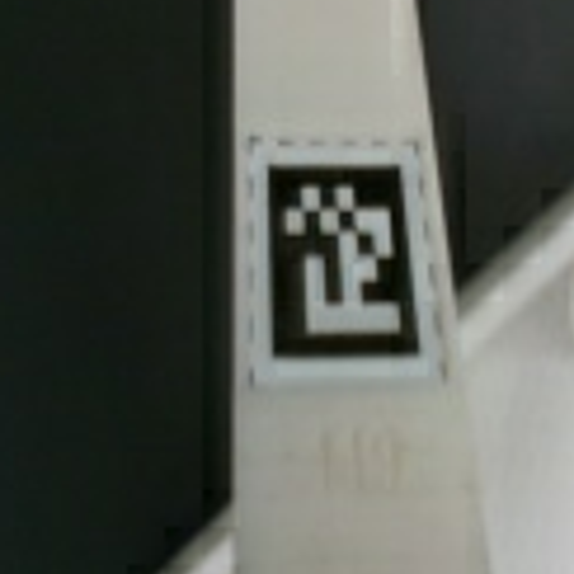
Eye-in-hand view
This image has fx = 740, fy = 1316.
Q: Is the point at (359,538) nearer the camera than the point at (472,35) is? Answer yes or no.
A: Yes
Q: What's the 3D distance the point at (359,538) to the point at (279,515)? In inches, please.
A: It comes to 0.4 inches.
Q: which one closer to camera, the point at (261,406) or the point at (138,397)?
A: The point at (261,406) is nearer the lens.
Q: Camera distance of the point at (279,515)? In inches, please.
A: Maybe 3.7 inches.
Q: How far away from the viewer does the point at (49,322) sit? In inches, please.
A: The depth is 10.0 inches.
